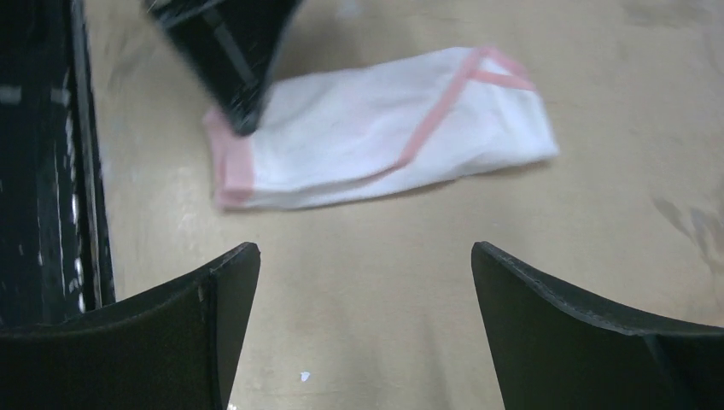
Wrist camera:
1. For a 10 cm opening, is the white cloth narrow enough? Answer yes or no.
Yes
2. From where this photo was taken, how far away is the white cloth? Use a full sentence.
The white cloth has a depth from the camera of 24.1 cm.
